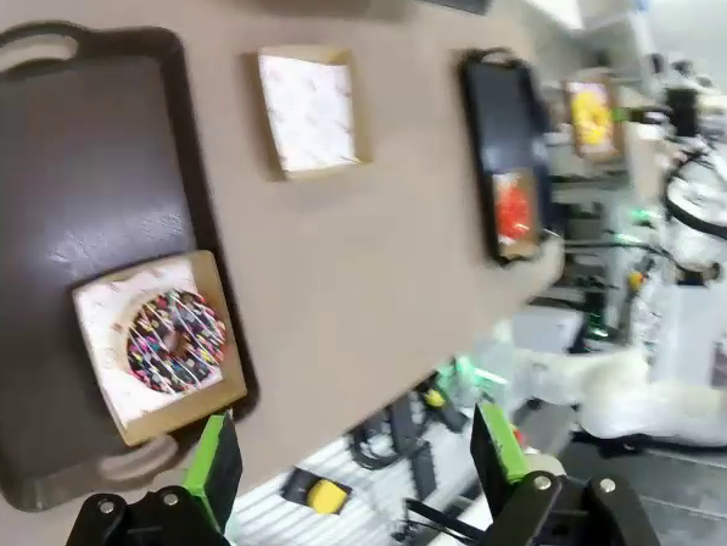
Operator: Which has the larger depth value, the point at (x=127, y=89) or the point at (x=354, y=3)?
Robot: The point at (x=354, y=3).
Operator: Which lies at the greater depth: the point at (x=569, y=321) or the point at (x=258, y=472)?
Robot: The point at (x=569, y=321).
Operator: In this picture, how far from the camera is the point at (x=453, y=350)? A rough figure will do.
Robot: Approx. 704 millimeters.
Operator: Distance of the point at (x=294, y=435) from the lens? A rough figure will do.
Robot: Approx. 497 millimeters.
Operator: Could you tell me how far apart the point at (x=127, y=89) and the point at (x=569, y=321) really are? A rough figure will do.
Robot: Approx. 2257 millimeters.
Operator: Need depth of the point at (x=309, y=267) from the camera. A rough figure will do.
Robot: Approx. 501 millimeters.
